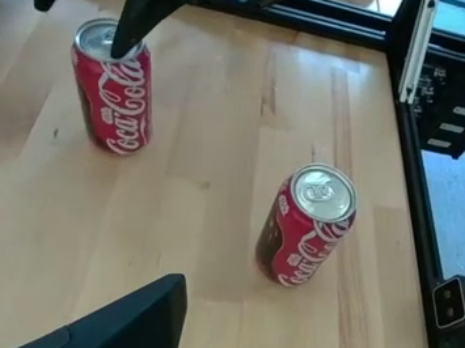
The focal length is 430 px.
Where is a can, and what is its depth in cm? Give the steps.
Pixel: (308, 224)
Edges: (275, 200), (333, 247)
Size in the image = sqrt((333 - 275)^2 + (247 - 200)^2) = 75 px
Actual size: about 6.0 cm
Distance from the camera = focal length * actual size / size in the image = 430 * 6.0 / 75 = 34.4 cm
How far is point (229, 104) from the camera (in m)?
0.524
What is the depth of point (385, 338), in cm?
41.9
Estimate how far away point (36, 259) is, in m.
0.370
